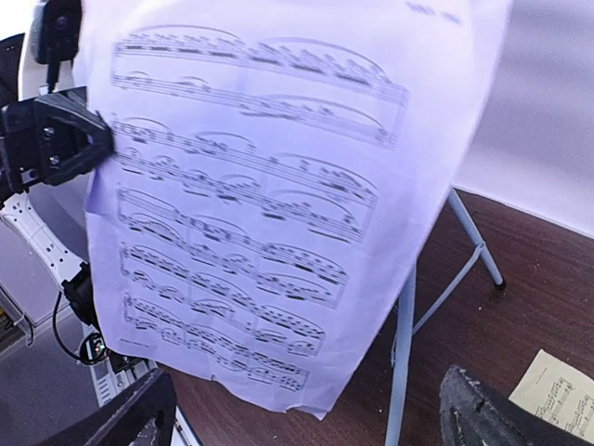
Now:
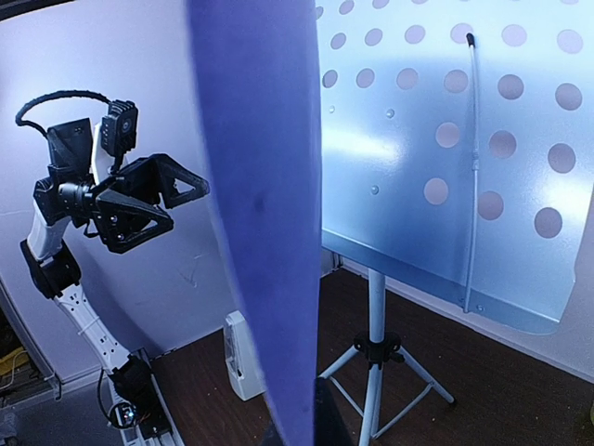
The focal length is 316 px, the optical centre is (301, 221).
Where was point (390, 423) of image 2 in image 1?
[425, 316]
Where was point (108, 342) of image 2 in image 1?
[55, 250]
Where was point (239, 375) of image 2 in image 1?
hidden
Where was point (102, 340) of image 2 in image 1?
[48, 249]
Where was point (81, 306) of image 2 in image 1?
[24, 214]
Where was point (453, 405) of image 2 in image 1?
[501, 288]
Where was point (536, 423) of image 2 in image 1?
out of view
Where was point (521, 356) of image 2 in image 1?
[565, 231]
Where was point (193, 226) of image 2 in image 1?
hidden
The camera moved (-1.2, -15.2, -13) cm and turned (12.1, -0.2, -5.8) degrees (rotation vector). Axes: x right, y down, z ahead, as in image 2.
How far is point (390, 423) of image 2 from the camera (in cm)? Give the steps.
In image 1: (425, 316)
Lens distortion: too large to triangulate
Depth: about 50.6 cm
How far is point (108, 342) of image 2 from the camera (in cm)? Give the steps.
In image 1: (55, 250)
Lens distortion: too large to triangulate
Depth: about 52.1 cm
